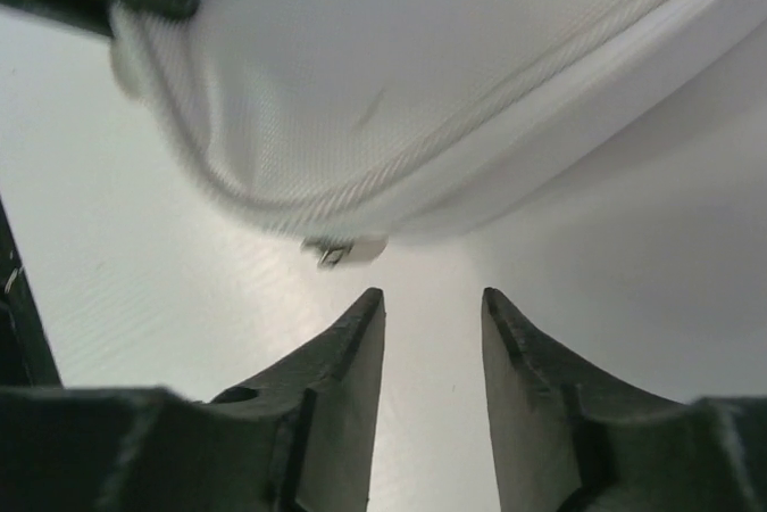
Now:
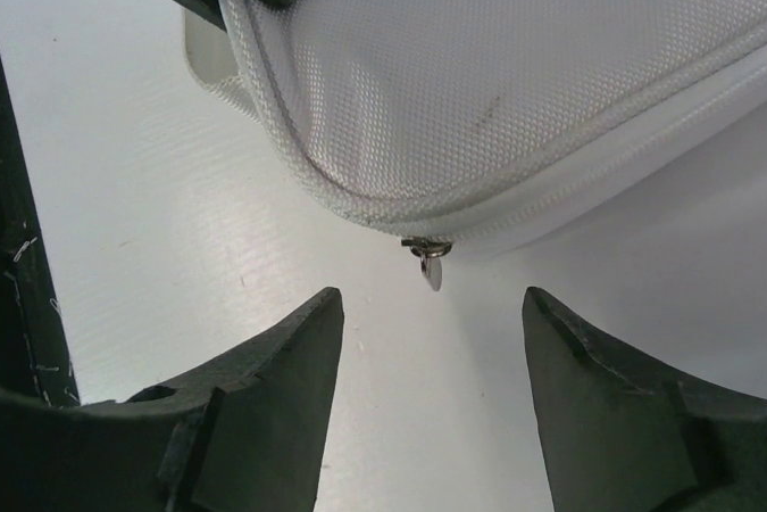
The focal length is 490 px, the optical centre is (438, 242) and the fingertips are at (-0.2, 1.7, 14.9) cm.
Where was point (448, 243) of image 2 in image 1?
[350, 242]
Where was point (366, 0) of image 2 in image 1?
[259, 5]
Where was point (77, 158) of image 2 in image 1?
[48, 187]
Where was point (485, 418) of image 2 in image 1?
[459, 409]
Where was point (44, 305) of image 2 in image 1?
[34, 329]
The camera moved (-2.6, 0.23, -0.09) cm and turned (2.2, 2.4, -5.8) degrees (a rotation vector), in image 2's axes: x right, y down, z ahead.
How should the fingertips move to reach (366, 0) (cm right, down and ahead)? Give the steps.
Same point in image 1: (259, 5)
Lens distortion: small
Corrected for the turn = (259, 5) rotated by (-2.2, -2.4, 5.8) degrees = (263, 7)
Disparity in x = 263 − 366 = -103 px
Pixels from centre = 263 − 438 = -175 px
Depth = (focal length × move right − pixels from centre × move ahead) ÷ disparity = (490 × (-2.6) − (-175) × (-0.09)) ÷ (-103) = (-1274 − 15.75) ÷ (-103) = -1289.75 ÷ (-103) = 12.5 cm
Right of the camera = (x − centre x) × depth ÷ focal length = (366 − 438) × 12.5 ÷ 490 = -1.8 cm
Down from the camera = (y − centre y) × depth ÷ focal length = (0 − 242) × 12.5 ÷ 490 = -6.2 cm
From the fingertips = (right, down, depth) − fingertips = (-1.8, -6.2, 12.5) − (-0.2, 1.7, 14.9) = (-1.6, -7.9, -2.4) cm
Between the fingers? no
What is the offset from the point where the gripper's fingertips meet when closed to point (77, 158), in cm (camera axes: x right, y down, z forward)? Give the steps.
Same point in image 1: (48, 187)
Lens distortion: small
Corrected for the turn = (48, 187) rotated by (-2.2, -2.4, 5.8) degrees = (22, 163)
Disparity in x = 22 − 77 = -55 px
Pixels from centre = 22 − 438 = -416 px
Depth = (focal length × move right − pixels from centre × move ahead) ÷ disparity = (490 × (-2.6) − (-416) × (-0.09)) ÷ (-55) = (-1274 − 37.44) ÷ (-55) = -1311.44 ÷ (-55) = 23.8 cm
Right of the camera ≈ -17.8 cm
Down from the camera ≈ -4.1 cm
From the fingertips = (right, down, depth) − fingertips = (-17.8, -4.1, 23.8) − (-0.2, 1.7, 14.9) = (-17.6, -5.8, 8.9) cm
Between the fingers? no
